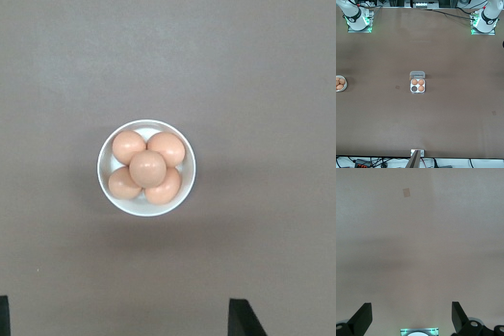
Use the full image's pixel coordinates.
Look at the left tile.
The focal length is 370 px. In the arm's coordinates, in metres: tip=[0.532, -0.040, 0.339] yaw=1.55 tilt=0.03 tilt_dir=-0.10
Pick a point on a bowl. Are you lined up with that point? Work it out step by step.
Bowl: at (105, 170)
Where the gripper would land: (136, 184)
Error right in the image ≈ -0.038 m
Error up in the image ≈ 0.015 m
Image right, in the arm's axes = (cos(yaw), sin(yaw)) = (cos(1.55), sin(1.55)) = (0.021, 1.000)
Image up, in the arm's axes = (-sin(yaw), cos(yaw)) = (-1.000, 0.021)
Move = error right · image right + error up · image up = -0.038 · (0.021, 1.000) + 0.015 · (-1.000, 0.021) = (-0.016, -0.038) m
Target = tip + move = (0.532, -0.040) + (-0.016, -0.038) = (0.516, -0.078) m
Distance to move = √((-0.016)² + (-0.038)²) = 0.041 m
Lined up (within 0.02 m)? 0.041 ≥ 0.02, so no
